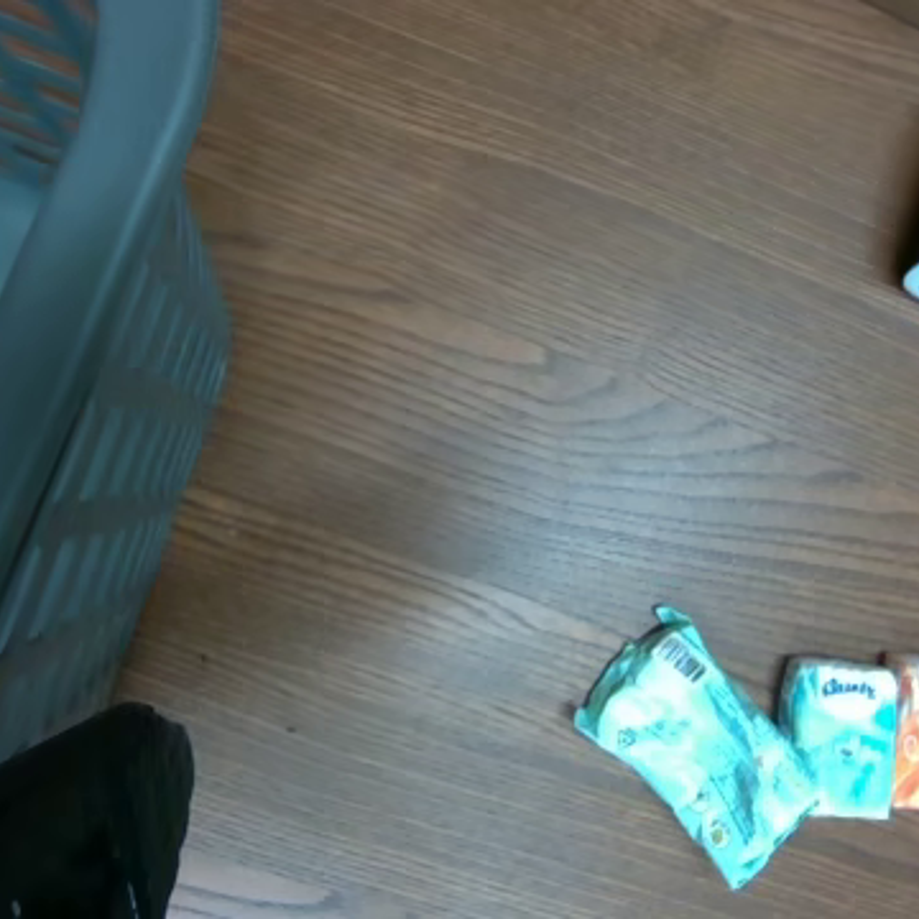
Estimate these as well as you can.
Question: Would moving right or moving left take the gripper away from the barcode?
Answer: Left

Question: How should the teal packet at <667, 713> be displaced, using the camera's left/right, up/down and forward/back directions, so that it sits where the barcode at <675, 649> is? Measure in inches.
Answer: 0.2in right, 1.2in up, 0.1in forward

